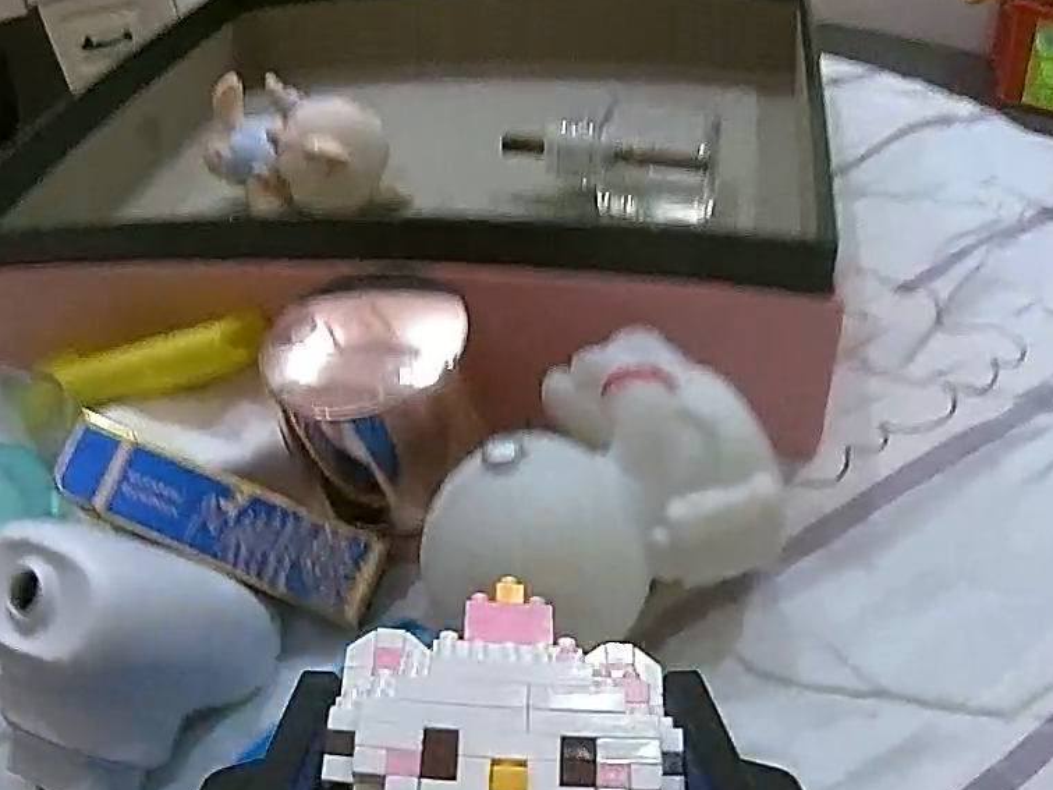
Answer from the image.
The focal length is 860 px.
Say someone nudges the rose-gold cup straight away from the middle of the picture. Would it slide right or left?
a) right b) left
b
Is the claim 'the rose-gold cup is not on the right side of the photo' correct?
a) no b) yes
b
